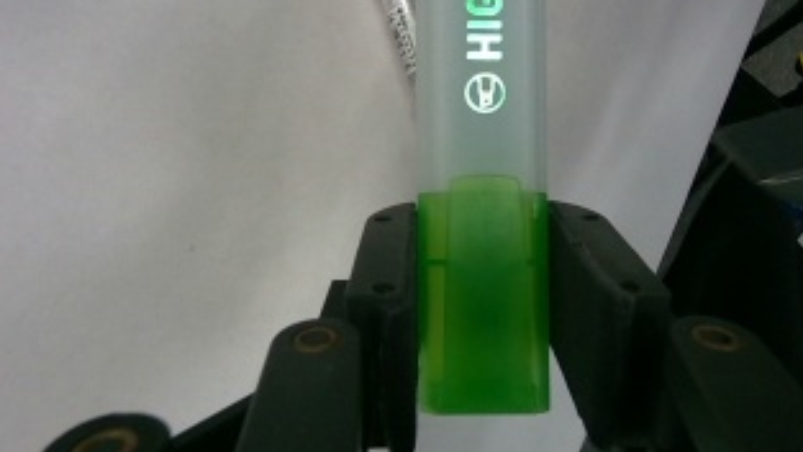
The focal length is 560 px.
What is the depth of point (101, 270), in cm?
15.3
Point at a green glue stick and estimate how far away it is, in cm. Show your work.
Position in the image: (483, 252)
Opposite edges: (422, 158), (545, 157)
Size in pixels = sqrt((545 - 422)**2 + (158 - 157)**2) = 123 px
Actual size ~ 1.9 cm
Distance from the camera = focal length * actual size / size in pixels = 560 * 1.9 / 123 = 8.7 cm
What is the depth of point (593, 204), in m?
0.199
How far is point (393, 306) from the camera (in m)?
0.071
